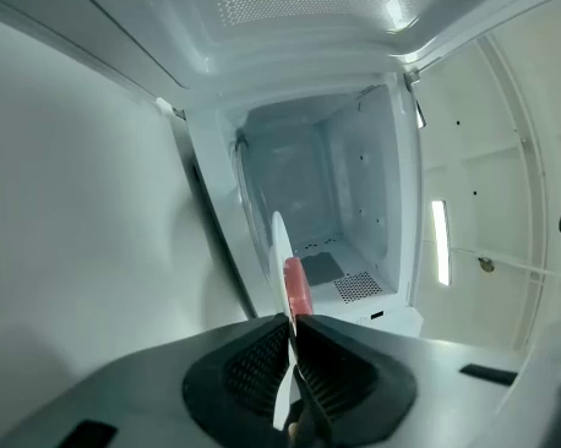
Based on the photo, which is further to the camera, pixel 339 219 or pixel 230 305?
pixel 339 219

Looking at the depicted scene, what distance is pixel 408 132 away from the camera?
16.2cm

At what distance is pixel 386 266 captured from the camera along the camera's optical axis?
0.256m

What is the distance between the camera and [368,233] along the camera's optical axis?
33.3 centimetres

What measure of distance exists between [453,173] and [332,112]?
10.925 feet

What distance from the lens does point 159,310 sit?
0.320 feet

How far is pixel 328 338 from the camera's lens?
73mm

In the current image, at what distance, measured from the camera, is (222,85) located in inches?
4.54

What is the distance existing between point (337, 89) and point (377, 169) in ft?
0.419

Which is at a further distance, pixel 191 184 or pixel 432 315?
pixel 432 315

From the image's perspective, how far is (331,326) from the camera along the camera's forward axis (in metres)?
0.084

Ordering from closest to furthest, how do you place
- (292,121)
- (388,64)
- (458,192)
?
(388,64) → (292,121) → (458,192)

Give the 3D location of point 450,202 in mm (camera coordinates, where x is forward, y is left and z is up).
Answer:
(2380, -2839, 355)

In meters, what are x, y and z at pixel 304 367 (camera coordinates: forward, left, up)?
(0.094, -0.013, -0.087)

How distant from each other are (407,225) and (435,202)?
2.601 m

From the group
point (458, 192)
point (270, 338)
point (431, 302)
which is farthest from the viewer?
point (431, 302)

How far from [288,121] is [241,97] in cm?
23.0

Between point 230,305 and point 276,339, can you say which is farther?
point 230,305

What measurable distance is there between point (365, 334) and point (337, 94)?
248 millimetres

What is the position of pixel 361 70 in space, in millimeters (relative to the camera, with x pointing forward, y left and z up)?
(125, -70, 137)

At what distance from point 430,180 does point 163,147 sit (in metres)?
3.907

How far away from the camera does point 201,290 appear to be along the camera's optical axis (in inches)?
6.13

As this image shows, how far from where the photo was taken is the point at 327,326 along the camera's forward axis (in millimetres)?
84
